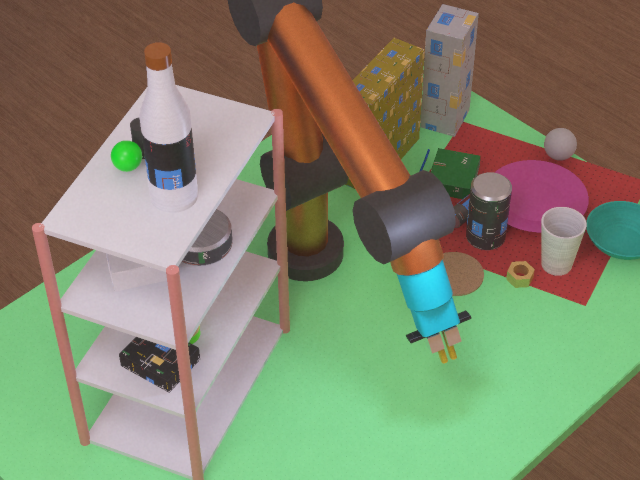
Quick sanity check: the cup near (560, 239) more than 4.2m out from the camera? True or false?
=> False.
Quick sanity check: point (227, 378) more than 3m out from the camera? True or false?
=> False.
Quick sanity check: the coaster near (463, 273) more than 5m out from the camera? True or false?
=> False.
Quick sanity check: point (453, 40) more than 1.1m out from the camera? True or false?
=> True.
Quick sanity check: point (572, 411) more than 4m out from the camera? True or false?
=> False.
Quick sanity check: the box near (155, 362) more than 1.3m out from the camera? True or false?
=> True.
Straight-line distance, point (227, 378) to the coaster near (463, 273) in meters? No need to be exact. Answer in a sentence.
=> From point (227, 378) to the coaster near (463, 273) it is 0.4m.
